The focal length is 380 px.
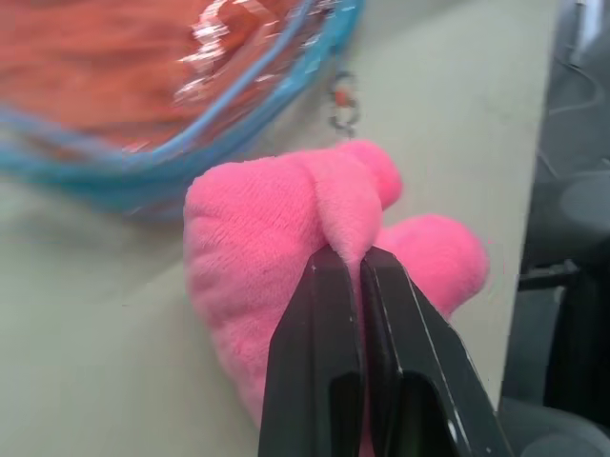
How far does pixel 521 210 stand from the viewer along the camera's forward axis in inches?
7.88

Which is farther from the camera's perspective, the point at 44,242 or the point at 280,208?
the point at 44,242

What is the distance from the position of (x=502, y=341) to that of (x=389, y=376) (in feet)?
0.46

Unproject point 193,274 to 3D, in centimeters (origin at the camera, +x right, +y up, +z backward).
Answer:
(-3.1, -1.3, -10.5)

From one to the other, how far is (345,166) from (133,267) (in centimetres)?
11.7

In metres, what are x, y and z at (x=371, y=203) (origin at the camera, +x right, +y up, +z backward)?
(0.018, 0.007, -0.102)

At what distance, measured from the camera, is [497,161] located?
21.2 cm

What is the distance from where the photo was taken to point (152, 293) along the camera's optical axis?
0.552 feet

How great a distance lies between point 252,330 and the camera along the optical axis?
9.8 cm

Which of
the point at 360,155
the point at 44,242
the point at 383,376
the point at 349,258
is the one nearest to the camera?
the point at 383,376

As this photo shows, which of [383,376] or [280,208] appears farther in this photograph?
[280,208]

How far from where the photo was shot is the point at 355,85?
0.752ft

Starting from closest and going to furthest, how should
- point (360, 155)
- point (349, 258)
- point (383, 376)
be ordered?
point (383, 376), point (349, 258), point (360, 155)

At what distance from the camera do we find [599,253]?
337 mm

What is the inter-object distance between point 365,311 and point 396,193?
0.07m

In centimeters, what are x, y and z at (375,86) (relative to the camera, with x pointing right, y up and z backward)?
(4.3, 8.9, -23.0)

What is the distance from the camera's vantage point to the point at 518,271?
186 millimetres

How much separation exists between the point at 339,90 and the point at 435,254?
0.15 m

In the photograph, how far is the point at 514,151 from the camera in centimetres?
21.6

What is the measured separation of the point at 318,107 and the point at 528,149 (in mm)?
125

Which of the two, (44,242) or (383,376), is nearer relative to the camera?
(383,376)

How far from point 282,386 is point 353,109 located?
0.19 m

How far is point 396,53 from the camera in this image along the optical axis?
242 mm
